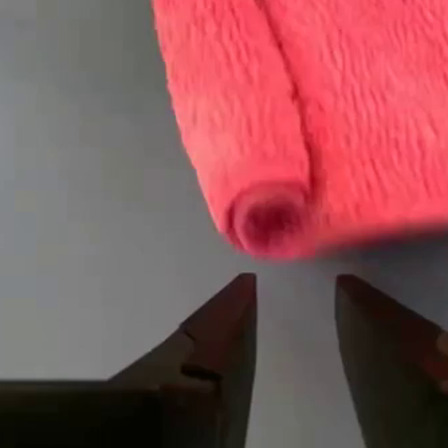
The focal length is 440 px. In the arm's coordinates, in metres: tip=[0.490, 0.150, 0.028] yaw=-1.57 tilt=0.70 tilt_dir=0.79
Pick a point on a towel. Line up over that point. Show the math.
Towel: at (404, 103)
Where the gripper would land: (335, 288)
Gap right in the image ~ 0.024 m
Gap up in the image ~ 0.052 m
Image right, in the arm's axes = (cos(yaw), sin(yaw)) = (cos(-1.57), sin(-1.57)) = (0.001, -1.000)
Image up, in the arm's axes = (-sin(yaw), cos(yaw)) = (1.000, 0.001)
Move = gap right * image right + gap up * image up = 0.024 * (0.001, -1.000) + 0.052 * (1.000, 0.001) = (0.052, -0.024) m
Target = tip + move = (0.490, 0.150) + (0.052, -0.024) = (0.542, 0.126) m
Length of the move = sqrt(0.052**2 + (-0.024)**2) = 0.057 m
Lined up already (within 0.02 m)? 0.057 >= 0.02, so no
